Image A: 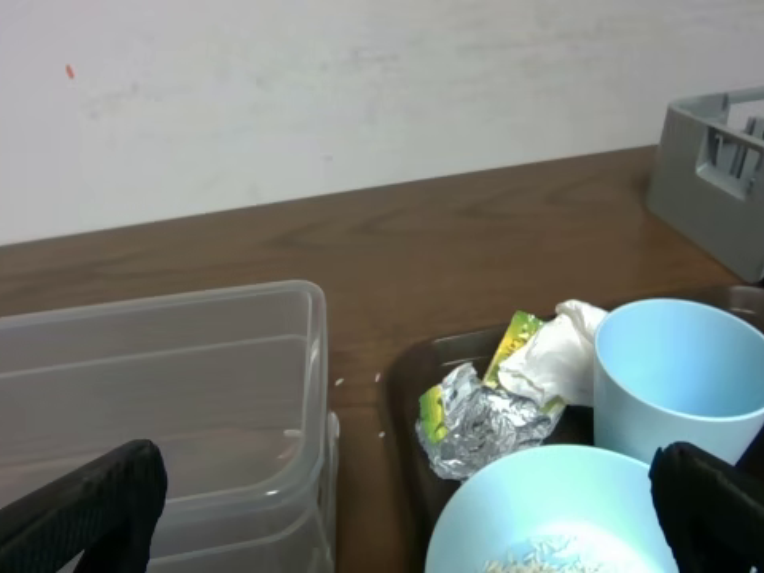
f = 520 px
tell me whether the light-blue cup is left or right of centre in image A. right
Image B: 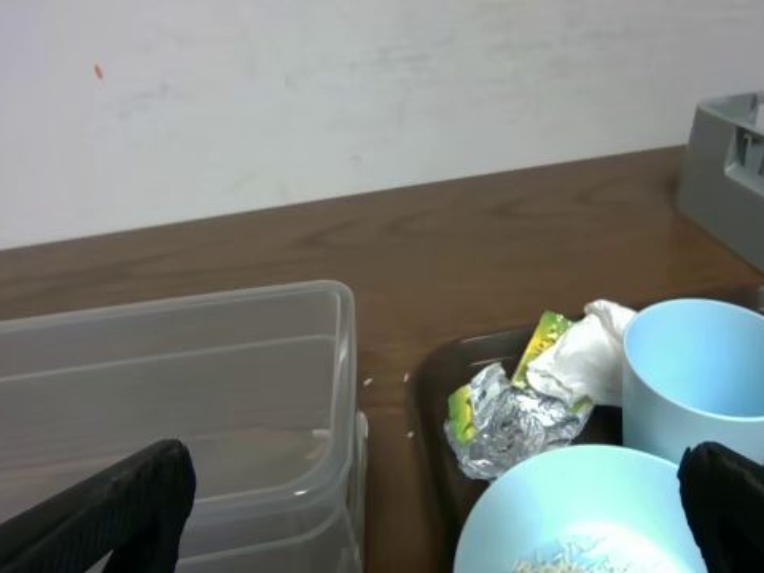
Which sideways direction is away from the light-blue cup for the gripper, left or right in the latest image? left
